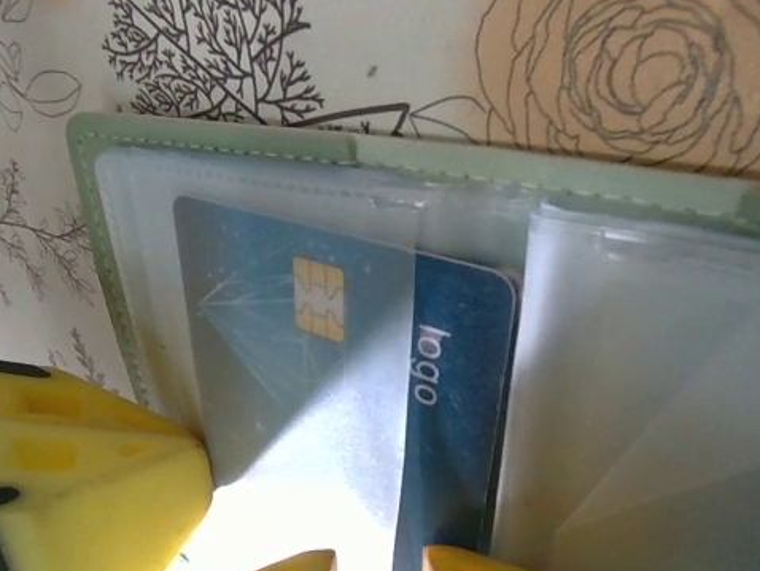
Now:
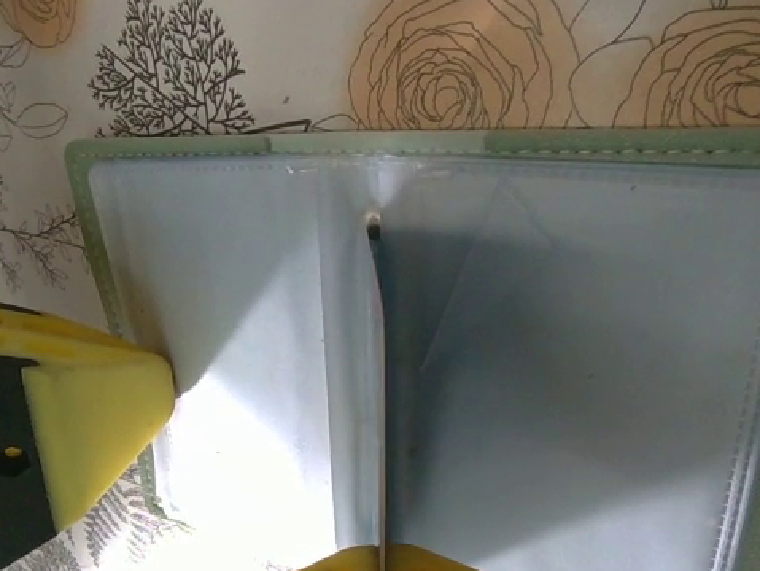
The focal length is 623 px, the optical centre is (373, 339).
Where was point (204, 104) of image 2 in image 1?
[251, 75]
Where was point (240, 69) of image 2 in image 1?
[303, 21]
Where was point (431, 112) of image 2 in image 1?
[625, 97]
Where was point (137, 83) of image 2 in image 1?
[162, 43]
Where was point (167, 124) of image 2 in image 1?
[203, 104]
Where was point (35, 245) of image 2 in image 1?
[58, 249]
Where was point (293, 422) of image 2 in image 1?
[369, 518]
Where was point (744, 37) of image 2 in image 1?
out of view
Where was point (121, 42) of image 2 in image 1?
out of view
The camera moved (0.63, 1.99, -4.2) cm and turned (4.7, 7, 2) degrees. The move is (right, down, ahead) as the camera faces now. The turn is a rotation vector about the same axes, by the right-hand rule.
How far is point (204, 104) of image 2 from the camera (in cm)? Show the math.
Same point in image 1: (251, 75)
Lens distortion: small
Corrected for the turn = (251, 75) rotated by (-4.7, -7, -2) degrees = (166, 132)
Disparity in x = 166 − 204 = -38 px
Pixels from centre = 166 − 373 = -207 px
Depth = (focal length × move right − pixels from centre × move ahead) ÷ disparity = (623 × 0.63 − (-207) × (-4.2)) ÷ (-38) = (392.49 − 869.4) ÷ (-38) = -476.91 ÷ (-38) = 12.6 cm
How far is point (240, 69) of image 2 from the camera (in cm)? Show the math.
Same point in image 1: (303, 21)
Lens distortion: small
Corrected for the turn = (303, 21) rotated by (-4.7, -7, -2) degrees = (218, 81)
Disparity in x = 218 − 240 = -22 px
Pixels from centre = 218 − 373 = -155 px
Depth = (focal length × move right − pixels from centre × move ahead) ÷ disparity = (623 × 0.63 − (-155) × (-4.2)) ÷ (-22) = (392.49 − 651) ÷ (-22) = -258.51 ÷ (-22) = 11.8 cm
